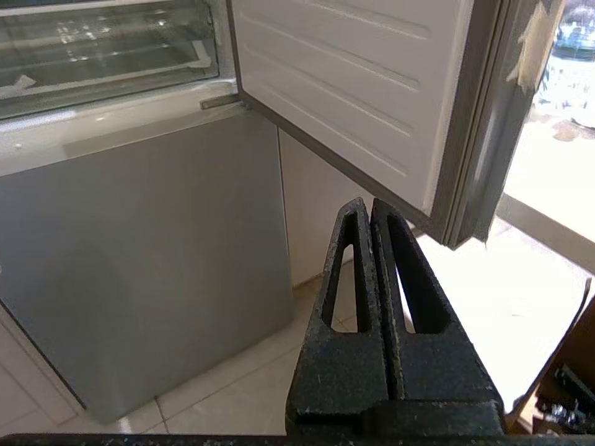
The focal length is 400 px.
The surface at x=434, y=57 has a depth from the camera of 39.9 centimeters.
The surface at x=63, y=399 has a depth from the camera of 111.4 centimeters.
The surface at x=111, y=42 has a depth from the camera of 77.1 centimeters.
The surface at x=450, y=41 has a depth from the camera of 37.7 centimeters.
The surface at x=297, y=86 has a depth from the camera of 63.2 centimeters.
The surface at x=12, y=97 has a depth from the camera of 73.5 centimeters.
